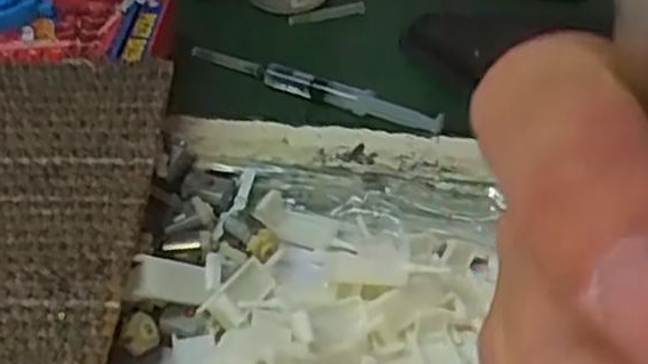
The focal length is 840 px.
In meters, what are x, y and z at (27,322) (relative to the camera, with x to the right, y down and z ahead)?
(-0.116, 0.055, 0.333)

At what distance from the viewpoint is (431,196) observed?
440mm

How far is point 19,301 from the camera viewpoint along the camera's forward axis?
341 millimetres

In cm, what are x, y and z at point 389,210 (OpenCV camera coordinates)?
(3.5, 1.5, 44.1)

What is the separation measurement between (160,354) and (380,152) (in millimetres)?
163

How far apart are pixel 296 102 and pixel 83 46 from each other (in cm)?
12.9

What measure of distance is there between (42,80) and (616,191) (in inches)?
15.73

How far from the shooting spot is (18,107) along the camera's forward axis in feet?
1.40

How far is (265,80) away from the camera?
1.752 ft

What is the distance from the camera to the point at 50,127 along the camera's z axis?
1.367 feet

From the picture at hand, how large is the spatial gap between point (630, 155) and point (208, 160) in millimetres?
390

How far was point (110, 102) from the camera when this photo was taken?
425mm

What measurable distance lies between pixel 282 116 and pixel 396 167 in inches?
4.22

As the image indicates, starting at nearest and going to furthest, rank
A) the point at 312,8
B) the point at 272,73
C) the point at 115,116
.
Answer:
the point at 115,116, the point at 272,73, the point at 312,8

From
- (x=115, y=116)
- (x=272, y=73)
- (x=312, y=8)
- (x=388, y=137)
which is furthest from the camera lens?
(x=312, y=8)

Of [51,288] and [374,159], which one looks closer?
[51,288]

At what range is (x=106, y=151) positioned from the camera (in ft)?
1.34

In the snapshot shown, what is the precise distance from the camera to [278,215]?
43.8 centimetres

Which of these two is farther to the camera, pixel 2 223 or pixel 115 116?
pixel 115 116

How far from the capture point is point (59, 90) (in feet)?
1.42

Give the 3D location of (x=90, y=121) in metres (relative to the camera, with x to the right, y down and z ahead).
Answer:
(-0.115, -0.030, 0.418)

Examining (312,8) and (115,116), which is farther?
(312,8)

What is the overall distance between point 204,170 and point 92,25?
0.393 feet
